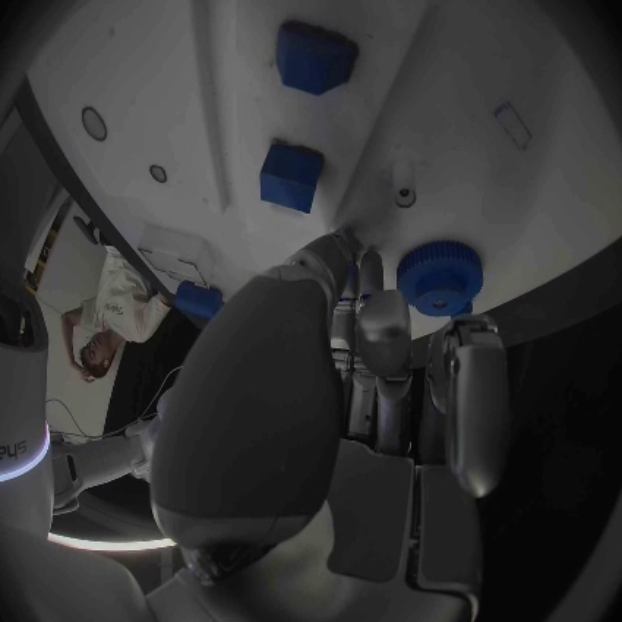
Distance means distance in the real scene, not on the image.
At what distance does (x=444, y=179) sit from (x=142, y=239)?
0.748 feet

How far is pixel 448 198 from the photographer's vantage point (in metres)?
0.08

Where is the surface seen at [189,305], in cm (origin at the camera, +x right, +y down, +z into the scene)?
(-15.8, -0.7, 22.9)

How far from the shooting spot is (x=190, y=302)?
0.23 meters

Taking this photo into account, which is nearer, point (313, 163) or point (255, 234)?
point (313, 163)

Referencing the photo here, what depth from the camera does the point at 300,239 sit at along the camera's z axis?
0.12 m

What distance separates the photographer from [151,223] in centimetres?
14.2

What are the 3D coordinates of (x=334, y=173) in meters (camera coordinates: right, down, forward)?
(0.010, -0.049, 0.079)

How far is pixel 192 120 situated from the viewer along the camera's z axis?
62 mm

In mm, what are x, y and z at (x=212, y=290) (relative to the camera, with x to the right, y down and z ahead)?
(-127, -22, 239)

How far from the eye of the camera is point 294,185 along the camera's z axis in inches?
2.68

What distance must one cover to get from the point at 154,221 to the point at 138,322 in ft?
3.94

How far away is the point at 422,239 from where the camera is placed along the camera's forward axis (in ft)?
0.35

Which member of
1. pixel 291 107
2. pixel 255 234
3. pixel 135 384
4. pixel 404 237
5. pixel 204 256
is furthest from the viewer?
pixel 135 384

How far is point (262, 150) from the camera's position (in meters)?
0.07

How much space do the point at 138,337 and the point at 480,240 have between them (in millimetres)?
1473

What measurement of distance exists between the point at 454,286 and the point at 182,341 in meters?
1.47

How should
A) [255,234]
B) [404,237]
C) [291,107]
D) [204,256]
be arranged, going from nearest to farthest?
[291,107] → [404,237] → [255,234] → [204,256]

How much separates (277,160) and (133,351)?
166.7 cm

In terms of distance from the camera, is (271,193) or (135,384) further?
(135,384)

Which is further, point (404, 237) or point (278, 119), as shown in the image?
point (404, 237)

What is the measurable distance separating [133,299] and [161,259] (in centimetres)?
116.7

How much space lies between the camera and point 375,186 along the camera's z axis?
0.291ft
